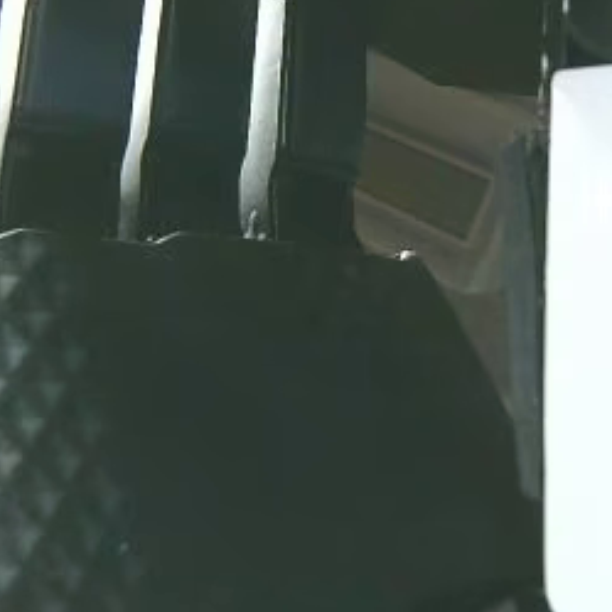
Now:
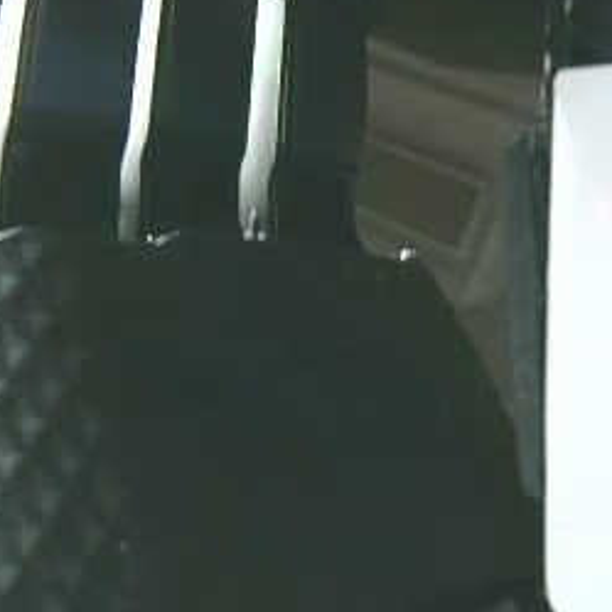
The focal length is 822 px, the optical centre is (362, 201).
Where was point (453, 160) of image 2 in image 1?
[462, 151]
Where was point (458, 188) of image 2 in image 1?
[466, 179]
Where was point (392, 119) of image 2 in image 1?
[401, 108]
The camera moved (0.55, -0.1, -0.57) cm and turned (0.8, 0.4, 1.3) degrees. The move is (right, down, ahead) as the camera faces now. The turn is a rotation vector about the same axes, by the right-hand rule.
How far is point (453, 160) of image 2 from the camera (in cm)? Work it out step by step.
In image 1: (462, 151)
Lens distortion: small
Without the rotation = (462, 151) rotated by (-0.8, -0.4, -1.3) degrees = (455, 160)
Shift in x = 455 - 453 = 2 px, too small to triangulate
Estimated depth ≈ 236.6 cm
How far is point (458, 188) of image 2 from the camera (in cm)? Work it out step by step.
In image 1: (466, 179)
Lens distortion: small
Without the rotation = (466, 179) rotated by (-0.8, -0.4, -1.3) degrees = (460, 188)
Shift in x = 460 - 458 = 2 px, too small to triangulate
Estimated depth ≈ 237.0 cm
